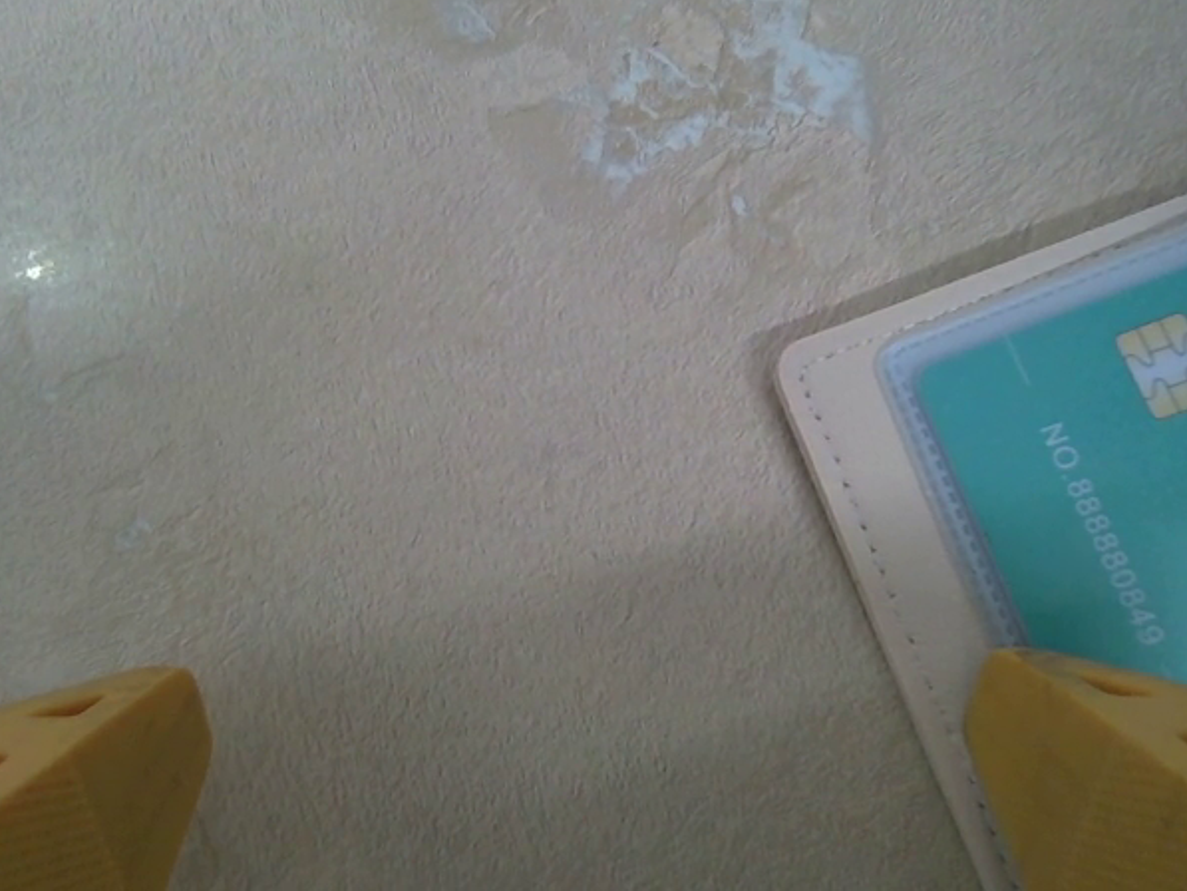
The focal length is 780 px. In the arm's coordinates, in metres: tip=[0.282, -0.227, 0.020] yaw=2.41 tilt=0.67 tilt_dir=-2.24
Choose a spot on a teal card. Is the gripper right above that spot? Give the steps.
Teal card: pixel (1070, 428)
Where the gripper would land: (583, 684)
Offset right in the image ~ 0.062 m
Offset up in the image ~ 0.033 m
Image right, in the arm's axes = (cos(yaw), sin(yaw)) = (cos(2.41), sin(2.41)) = (-0.744, 0.668)
Image up, in the arm's axes = (-sin(yaw), cos(yaw)) = (-0.668, -0.744)
Move = offset right * image right + offset up * image up = 0.062 * (-0.744, 0.668) + 0.033 * (-0.668, -0.744) = (-0.068, 0.017) m
Target = tip + move = (0.282, -0.227) + (-0.068, 0.017) = (0.214, -0.210) m
Length of the move = sqrt((-0.068)**2 + 0.017**2) = 0.070 m
Lined up (within 0.02 m)? 0.070 >= 0.02, so no
